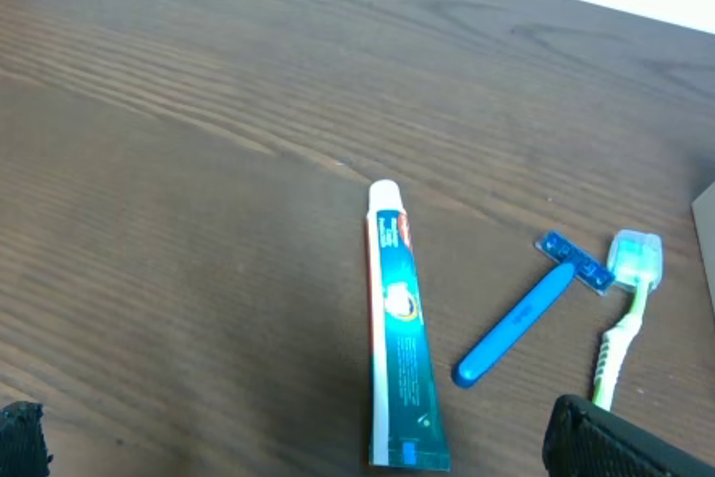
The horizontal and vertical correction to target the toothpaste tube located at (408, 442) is 50 mm right and 91 mm down.
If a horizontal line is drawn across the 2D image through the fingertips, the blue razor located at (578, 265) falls above it.
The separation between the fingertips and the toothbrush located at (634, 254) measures 266 mm.
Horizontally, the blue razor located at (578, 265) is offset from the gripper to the right.
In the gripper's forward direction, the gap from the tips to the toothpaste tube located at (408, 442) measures 82 mm.
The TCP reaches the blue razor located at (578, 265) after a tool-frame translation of 156 mm right, 61 mm down and 174 mm forward.
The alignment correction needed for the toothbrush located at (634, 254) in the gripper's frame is 189 mm right and 57 mm down.
